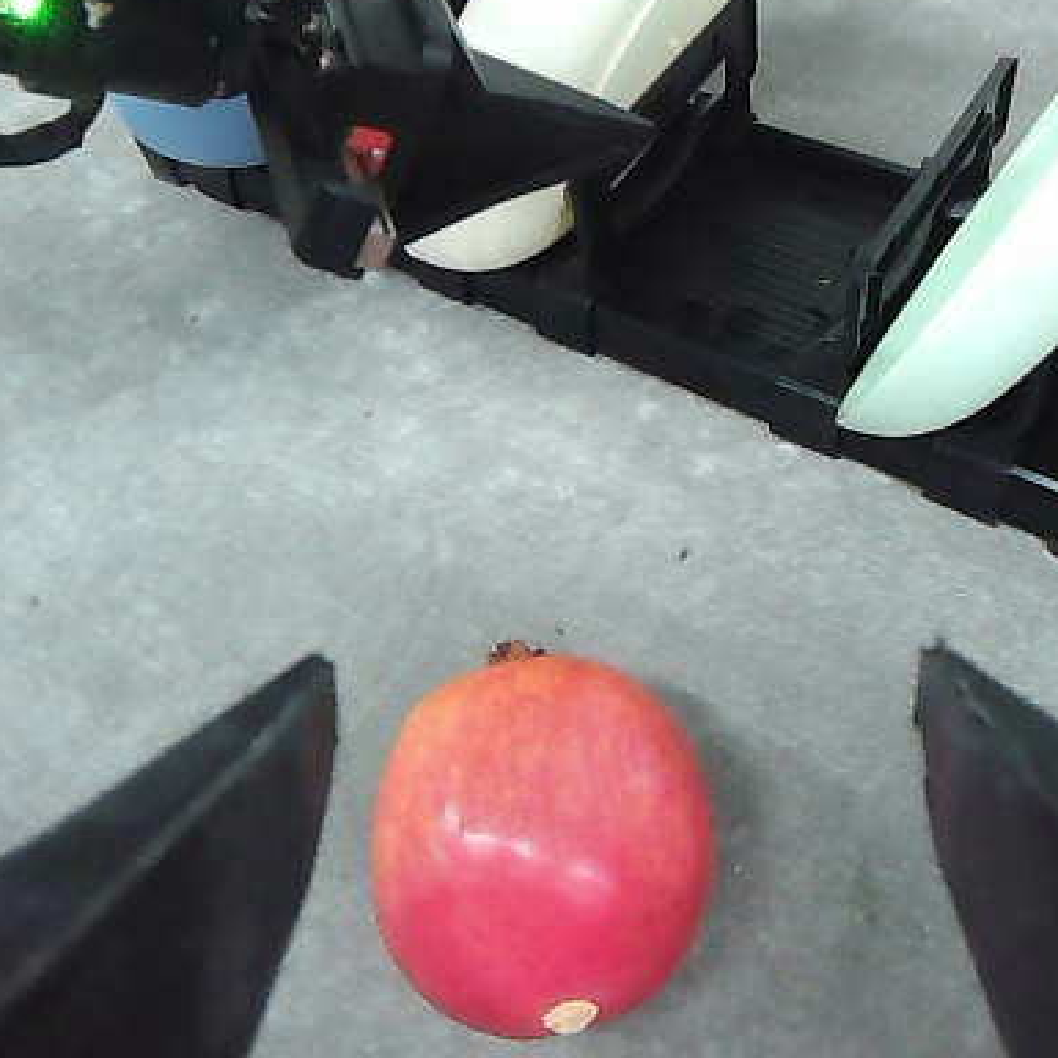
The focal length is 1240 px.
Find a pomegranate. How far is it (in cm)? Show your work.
Pixel: (548, 842)
Edge pixels: (373, 811), (712, 883)
Size in pixels = √((712 - 373)² + (883 - 811)²) = 347 px
True size ≈ 7.5 cm
Depth = focal length × true size / size in pixels = 1240 × 7.5 / 347 = 26.8 cm
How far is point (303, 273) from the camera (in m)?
0.467
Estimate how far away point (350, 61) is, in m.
0.256
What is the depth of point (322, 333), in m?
0.447
